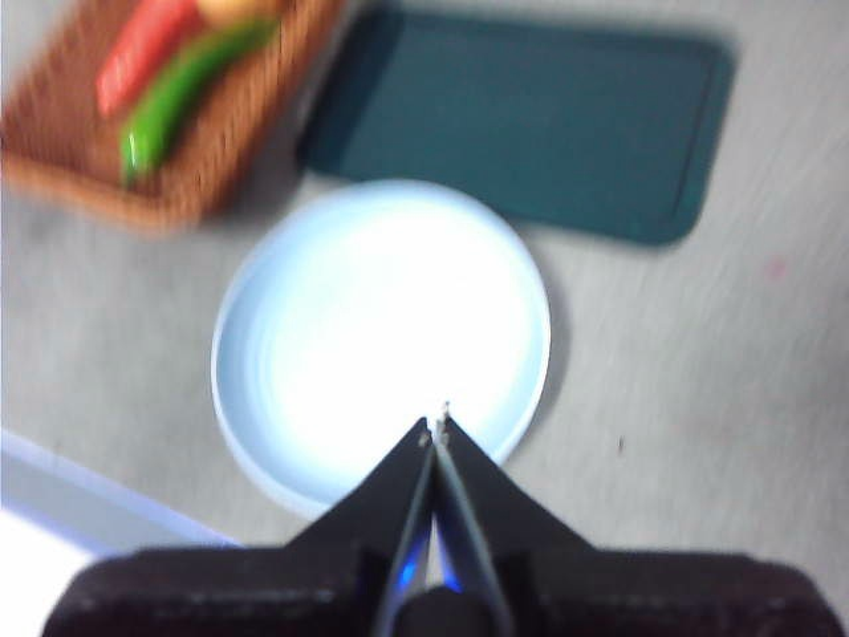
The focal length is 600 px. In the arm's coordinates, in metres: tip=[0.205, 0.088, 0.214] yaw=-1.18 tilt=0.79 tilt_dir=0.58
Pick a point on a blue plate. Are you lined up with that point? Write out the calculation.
Blue plate: at (386, 333)
Going straight down, the gripper lands at: (498, 512)
Offset right in the image ≈ -0.064 m
Offset up in the image ≈ 0.103 m
Image right, in the arm's axes = (cos(yaw), sin(yaw)) = (cos(-1.18), sin(-1.18)) = (0.381, -0.925)
Image up, in the arm's axes = (-sin(yaw), cos(yaw)) = (0.925, 0.381)
Move = offset right × image right + offset up × image up = -0.064 × (0.381, -0.925) + 0.103 × (0.925, 0.381) = (0.071, 0.098) m
Target = tip + move = (0.205, 0.088) + (0.071, 0.098) = (0.276, 0.186) m
Distance to move = √(0.071² + 0.098²) = 0.121 m
Lined up (within 0.02 m)? 0.121 ≥ 0.02, so no
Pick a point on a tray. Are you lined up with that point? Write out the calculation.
Tray: at (531, 120)
Going straight down, the gripper lands at: (498, 512)
Offset right in the image ≈ 0.029 m
Offset up in the image ≈ 0.242 m
Image right, in the arm's axes = (cos(yaw), sin(yaw)) = (cos(-1.18), sin(-1.18)) = (0.381, -0.925)
Image up, in the arm's axes = (-sin(yaw), cos(yaw)) = (0.925, 0.381)
Move = offset right × image right + offset up × image up = 0.029 × (0.381, -0.925) + 0.242 × (0.925, 0.381) = (0.235, 0.065) m
Target = tip + move = (0.205, 0.088) + (0.235, 0.065) = (0.440, 0.153) m
Distance to move = √(0.235² + 0.065²) = 0.244 m
Lined up (within 0.02 m)? 0.244 ≥ 0.02, so no
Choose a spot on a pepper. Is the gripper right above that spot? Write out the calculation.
Pepper: at (179, 93)
Going straight down, the gripper lands at: (498, 512)
Offset right in the image ≈ -0.207 m
Offset up in the image ≈ 0.271 m
Image right, in the arm's axes = (cos(yaw), sin(yaw)) = (cos(-1.18), sin(-1.18)) = (0.381, -0.925)
Image up, in the arm's axes = (-sin(yaw), cos(yaw)) = (0.925, 0.381)
Move = offset right × image right + offset up × image up = -0.207 × (0.381, -0.925) + 0.271 × (0.925, 0.381) = (0.172, 0.295) m
Target = tip + move = (0.205, 0.088) + (0.172, 0.295) = (0.377, 0.383) m
Distance to move = √(0.172² + 0.295²) = 0.341 m
Lined up (within 0.02 m)? 0.341 ≥ 0.02, so no
